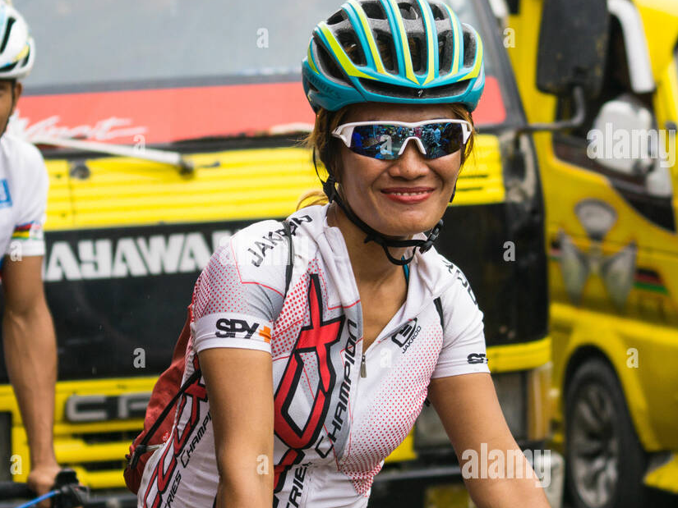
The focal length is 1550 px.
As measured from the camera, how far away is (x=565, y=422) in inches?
330

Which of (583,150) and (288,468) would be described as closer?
(288,468)

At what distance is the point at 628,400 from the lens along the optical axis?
7.68 m

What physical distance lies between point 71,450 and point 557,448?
3.95 meters

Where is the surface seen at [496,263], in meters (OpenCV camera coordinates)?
(0.55, 0.03, 5.49)

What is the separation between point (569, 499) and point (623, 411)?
925 mm

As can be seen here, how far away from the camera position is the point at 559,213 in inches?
328

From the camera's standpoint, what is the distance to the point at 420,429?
5.43 meters

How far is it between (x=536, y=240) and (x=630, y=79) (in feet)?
7.80

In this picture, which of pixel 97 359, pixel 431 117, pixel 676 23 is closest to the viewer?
pixel 431 117

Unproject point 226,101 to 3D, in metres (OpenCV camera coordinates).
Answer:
(-0.39, -0.54, 5.44)

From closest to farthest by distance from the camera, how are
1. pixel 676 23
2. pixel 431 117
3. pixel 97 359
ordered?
pixel 431 117
pixel 97 359
pixel 676 23

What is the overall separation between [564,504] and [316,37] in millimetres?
5957

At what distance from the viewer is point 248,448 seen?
2606 mm

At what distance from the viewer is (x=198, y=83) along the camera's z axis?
5459 mm

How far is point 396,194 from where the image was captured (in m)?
2.84

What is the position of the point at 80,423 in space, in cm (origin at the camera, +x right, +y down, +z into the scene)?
(-88, 57, 522)

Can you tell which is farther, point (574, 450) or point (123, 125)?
point (574, 450)

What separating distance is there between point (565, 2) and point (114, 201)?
5.90 feet

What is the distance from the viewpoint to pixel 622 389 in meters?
7.74

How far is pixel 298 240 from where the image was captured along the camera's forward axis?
9.26 feet

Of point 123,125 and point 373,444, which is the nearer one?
point 373,444

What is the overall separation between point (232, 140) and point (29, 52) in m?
1.14
